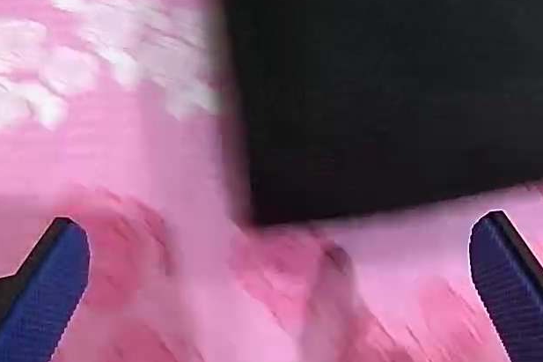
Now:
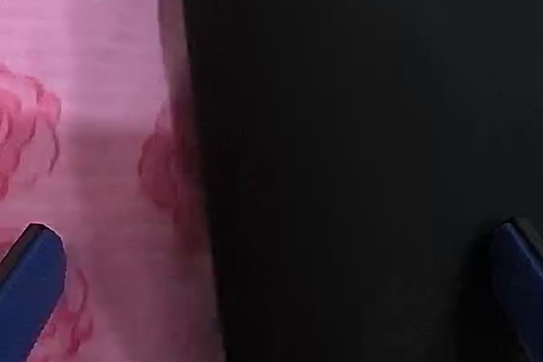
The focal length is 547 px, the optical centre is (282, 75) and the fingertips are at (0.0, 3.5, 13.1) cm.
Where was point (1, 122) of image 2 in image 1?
[106, 232]
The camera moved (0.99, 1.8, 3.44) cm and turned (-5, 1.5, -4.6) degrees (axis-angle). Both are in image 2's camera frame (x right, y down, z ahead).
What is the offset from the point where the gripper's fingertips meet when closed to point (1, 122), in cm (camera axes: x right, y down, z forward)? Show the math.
Same point in image 1: (106, 232)
Lens distortion: too large to triangulate
Estimated depth ~ 11.6 cm
Right of the camera ~ -6.6 cm
Down from the camera ~ 1.1 cm
From the fingertips = (right, down, depth) - fingertips = (-6.6, 1.1, 11.6) - (0.0, 3.5, 13.1) = (-6.6, -2.4, -1.5) cm
Is that point where the fingertips would close? no
